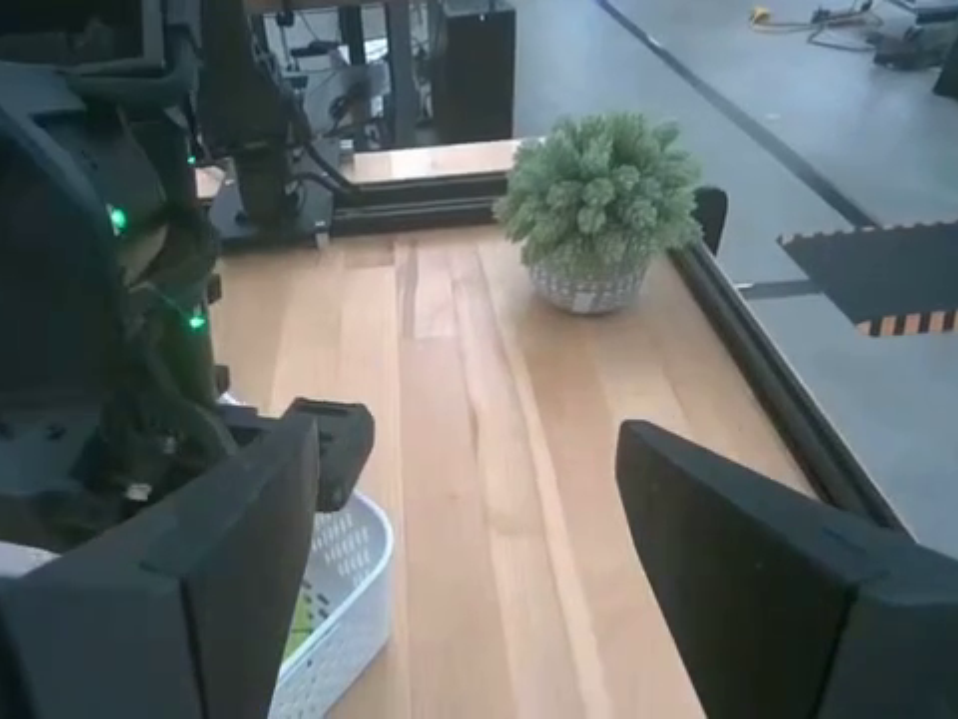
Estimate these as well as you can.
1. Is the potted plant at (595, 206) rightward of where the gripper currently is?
yes
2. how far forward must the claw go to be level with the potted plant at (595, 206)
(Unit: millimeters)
351 millimeters
